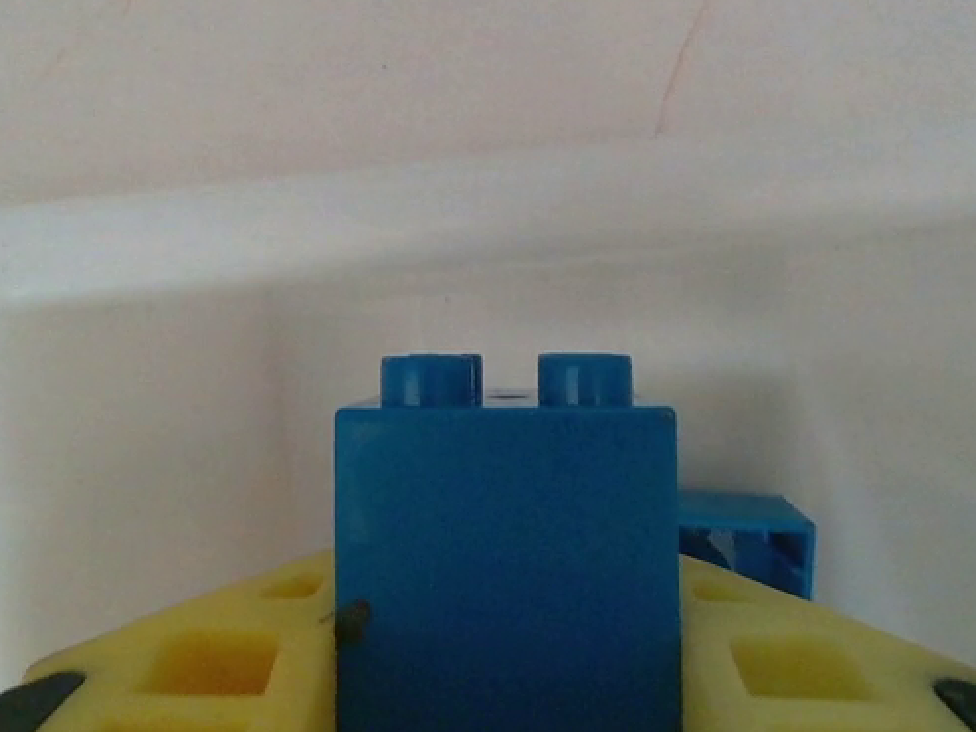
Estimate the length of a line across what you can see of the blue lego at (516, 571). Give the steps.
Real size ≈ 3.2 cm
Opposite edges: (337, 571), (678, 571)
Size in pixels = 678 - 337 = 341 px
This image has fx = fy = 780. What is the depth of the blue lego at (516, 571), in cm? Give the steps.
Distance = focal length * real size / size in pixels = 780 * 3.2 / 341 = 7.3 cm
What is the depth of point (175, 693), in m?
0.07
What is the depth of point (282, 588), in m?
0.08
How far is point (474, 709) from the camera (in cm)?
7.1
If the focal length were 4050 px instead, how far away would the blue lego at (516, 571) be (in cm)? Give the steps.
Distance = focal length * real size / size in pixels = 4050 * 3.2 / 341 = 38.0 cm
